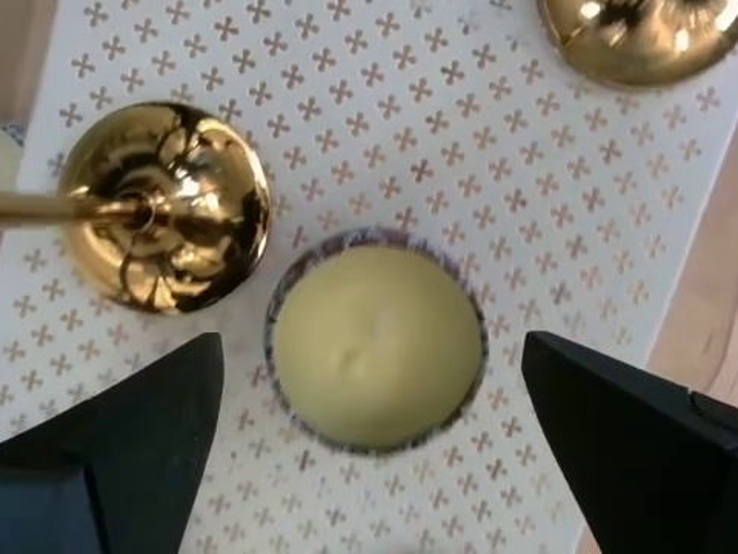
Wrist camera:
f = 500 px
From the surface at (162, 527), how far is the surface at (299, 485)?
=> 4in
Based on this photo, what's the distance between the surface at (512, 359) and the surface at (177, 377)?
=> 5in
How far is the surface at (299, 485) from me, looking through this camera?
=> 7in
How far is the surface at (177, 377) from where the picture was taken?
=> 3in
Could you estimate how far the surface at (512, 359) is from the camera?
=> 7in
